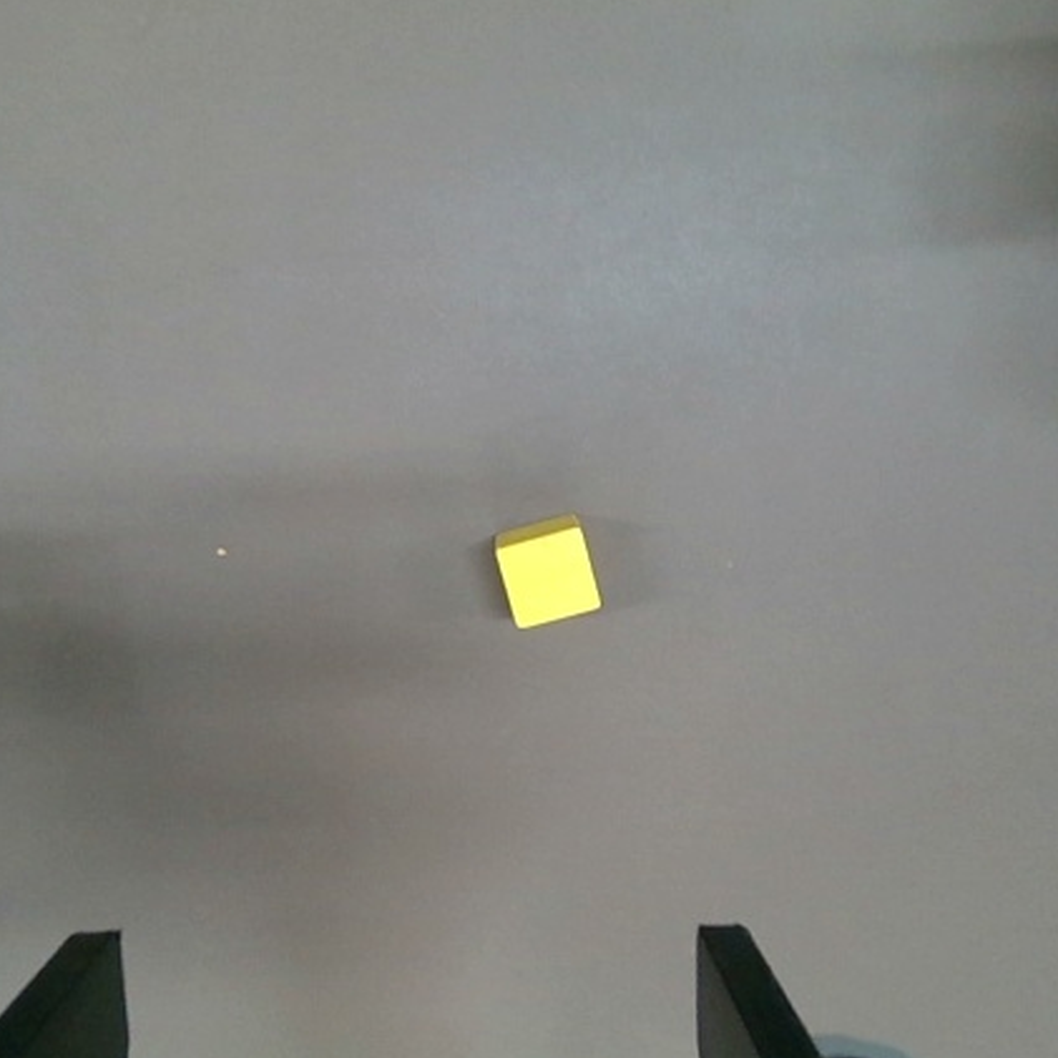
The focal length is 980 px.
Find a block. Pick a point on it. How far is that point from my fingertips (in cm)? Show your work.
Where the fingertips would meet: at (412, 946), depth ≈ 16.4 cm
Block: at (546, 564), depth ≈ 54.4 cm
Forward = object depth - fingertip depth = 54.4 - 16.4 = 38.0 cm
Right of the fingertips ≈ 5.0 cm
Down from the fingertips ≈ -7.5 cm
Total distance = √(forward² + right² + down²) = √(38.0² + 5.0² + (-7.5)²) = 39.1 cm
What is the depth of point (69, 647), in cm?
61.9
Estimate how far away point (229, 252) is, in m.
0.557
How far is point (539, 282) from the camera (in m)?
0.554
